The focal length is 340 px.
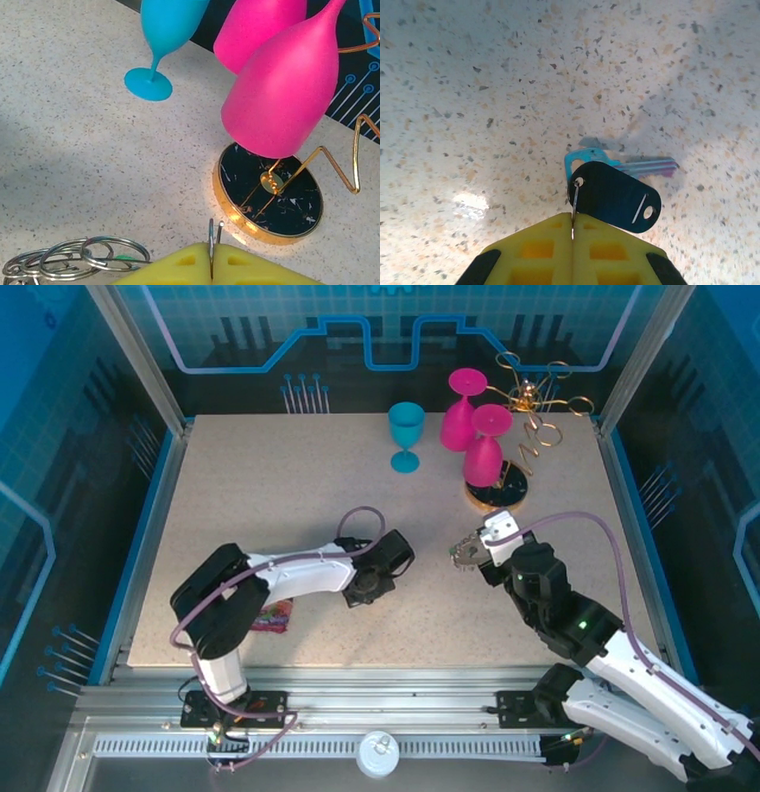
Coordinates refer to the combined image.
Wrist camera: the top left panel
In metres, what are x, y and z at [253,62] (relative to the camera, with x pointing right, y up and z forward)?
(0.051, 0.064, 0.264)

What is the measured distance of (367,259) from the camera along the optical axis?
43.0 centimetres

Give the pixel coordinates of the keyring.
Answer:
(69,254)

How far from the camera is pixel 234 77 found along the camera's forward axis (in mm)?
611

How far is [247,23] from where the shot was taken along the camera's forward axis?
0.327 m

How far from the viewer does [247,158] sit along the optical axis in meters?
0.452

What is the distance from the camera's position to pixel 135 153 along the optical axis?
1.388 ft

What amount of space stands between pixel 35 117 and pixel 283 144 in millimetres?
298

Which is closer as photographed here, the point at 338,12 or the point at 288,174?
the point at 338,12

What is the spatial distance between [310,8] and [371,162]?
29.0 cm

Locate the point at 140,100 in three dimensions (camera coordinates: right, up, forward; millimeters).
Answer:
(-71, 62, 490)

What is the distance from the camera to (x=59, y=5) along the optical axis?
57.9 centimetres

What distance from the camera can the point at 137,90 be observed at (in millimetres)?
498

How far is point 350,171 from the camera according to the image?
542 millimetres

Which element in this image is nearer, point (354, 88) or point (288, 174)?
point (288, 174)

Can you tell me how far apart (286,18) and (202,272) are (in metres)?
0.294

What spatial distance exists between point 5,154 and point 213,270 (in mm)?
356

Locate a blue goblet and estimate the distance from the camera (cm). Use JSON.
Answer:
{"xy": [165, 19], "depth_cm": 39.8}
